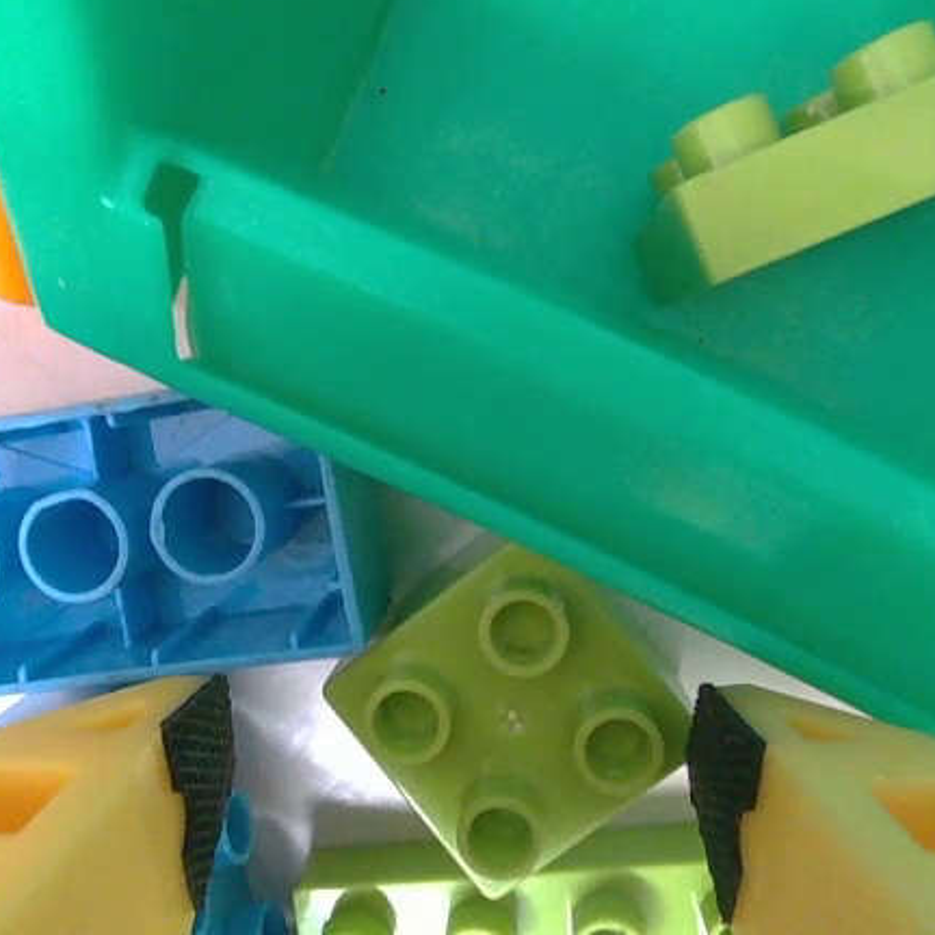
1. If the image were flipped vertically, which would be further left, the lime green brick at (516, 708) or the light blue rectangular plastic brick at (146, 535)?
the light blue rectangular plastic brick
2. In image terms, which way, right or left, should the gripper shift to go from the lime green brick at (516, 708) over to the light blue rectangular plastic brick at (146, 535)?
left
